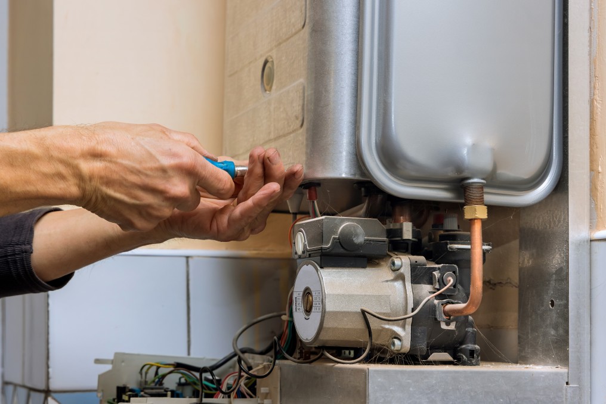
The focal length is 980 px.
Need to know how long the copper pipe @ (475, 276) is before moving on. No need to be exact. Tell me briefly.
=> Somewhere around 11 cm.
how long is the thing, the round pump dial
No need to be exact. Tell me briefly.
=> Around 9 cm long.
